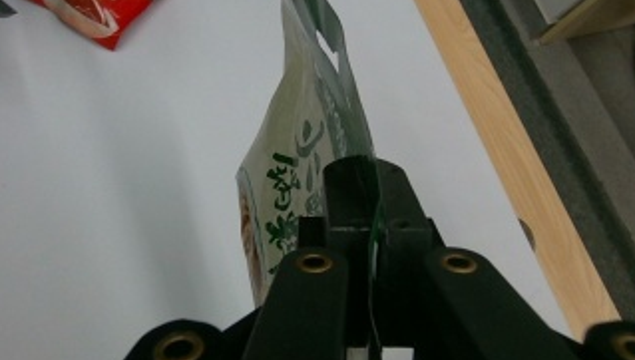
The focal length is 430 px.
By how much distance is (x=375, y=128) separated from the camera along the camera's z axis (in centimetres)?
42.0

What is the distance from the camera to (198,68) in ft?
1.265

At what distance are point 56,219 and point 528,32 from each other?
1.535 m

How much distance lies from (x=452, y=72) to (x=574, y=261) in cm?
24.7

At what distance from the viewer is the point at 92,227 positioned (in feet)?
1.050

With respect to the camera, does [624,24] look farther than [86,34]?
Yes

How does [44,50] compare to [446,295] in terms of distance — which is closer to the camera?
[446,295]

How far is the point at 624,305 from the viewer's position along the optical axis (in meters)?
1.198

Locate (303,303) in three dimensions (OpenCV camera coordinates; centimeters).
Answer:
(-0.2, 1.8, 6.4)

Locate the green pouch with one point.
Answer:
(299, 174)

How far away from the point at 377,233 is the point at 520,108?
1.403 meters

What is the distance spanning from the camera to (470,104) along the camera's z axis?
0.490 meters

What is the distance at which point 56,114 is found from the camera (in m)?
0.337

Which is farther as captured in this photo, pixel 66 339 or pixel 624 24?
pixel 624 24

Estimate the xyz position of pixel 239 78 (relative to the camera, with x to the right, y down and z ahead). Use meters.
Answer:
(-0.071, -0.093, 0.394)

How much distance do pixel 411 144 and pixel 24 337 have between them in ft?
1.139

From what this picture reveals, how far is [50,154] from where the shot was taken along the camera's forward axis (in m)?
0.327

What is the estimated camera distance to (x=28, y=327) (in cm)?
29.0
